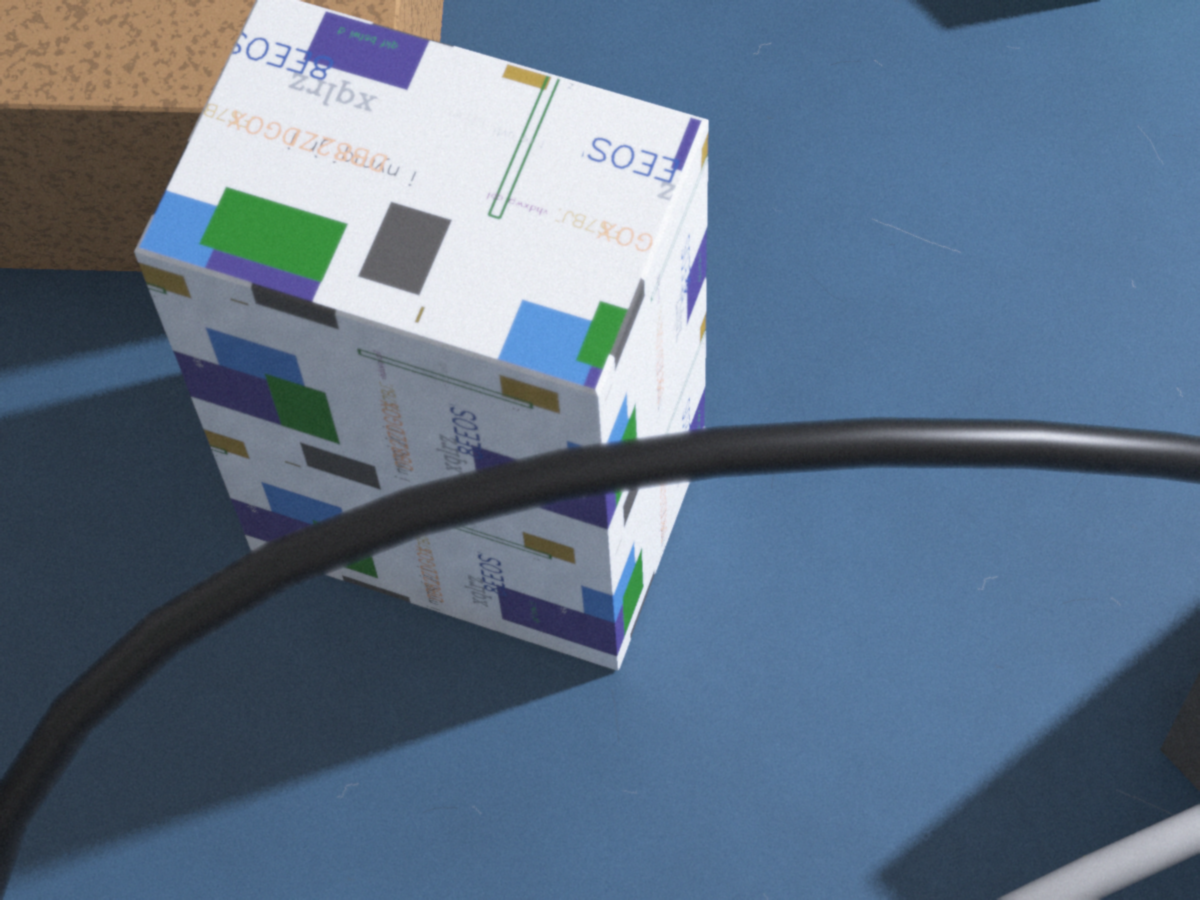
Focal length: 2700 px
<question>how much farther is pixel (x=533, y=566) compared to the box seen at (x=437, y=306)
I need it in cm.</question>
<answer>8.5</answer>
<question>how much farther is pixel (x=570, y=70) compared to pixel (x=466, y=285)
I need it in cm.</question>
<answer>19.5</answer>
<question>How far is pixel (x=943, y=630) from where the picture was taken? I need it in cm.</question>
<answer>63.2</answer>
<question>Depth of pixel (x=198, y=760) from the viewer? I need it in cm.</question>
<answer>62.4</answer>
